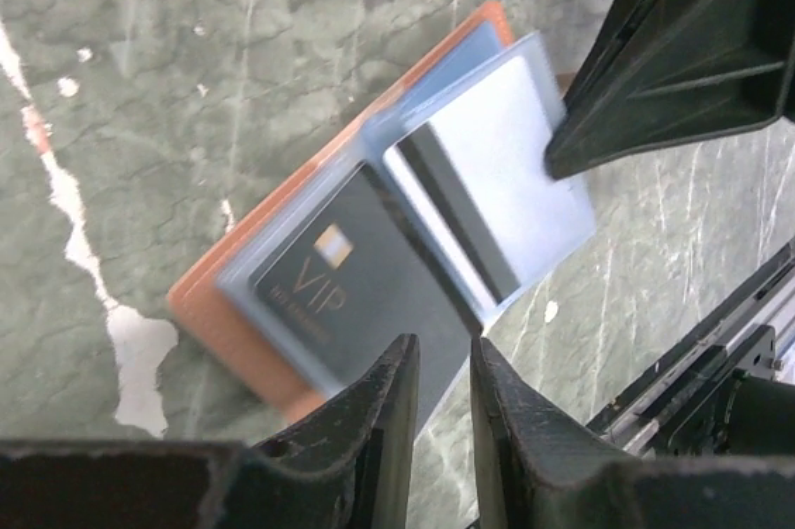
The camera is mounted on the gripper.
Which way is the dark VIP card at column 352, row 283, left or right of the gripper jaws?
Left.
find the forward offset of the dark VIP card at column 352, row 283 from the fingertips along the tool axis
~28 mm.
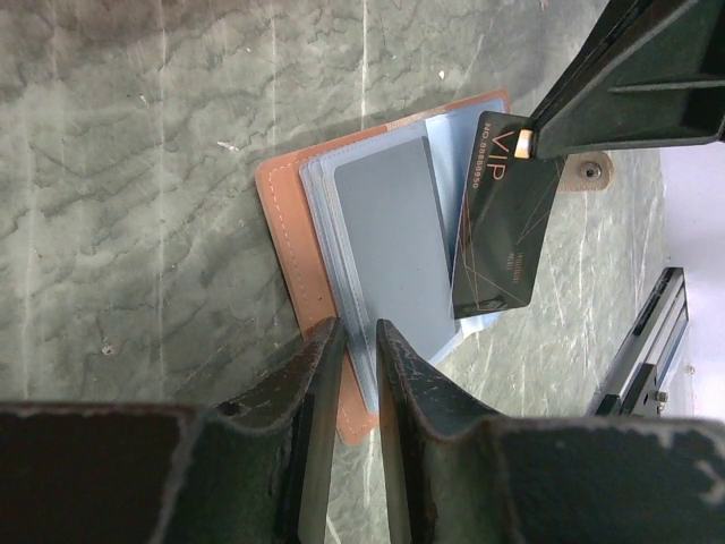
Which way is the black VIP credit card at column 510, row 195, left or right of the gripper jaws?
Right.
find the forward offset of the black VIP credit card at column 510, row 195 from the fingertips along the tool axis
~67 mm.
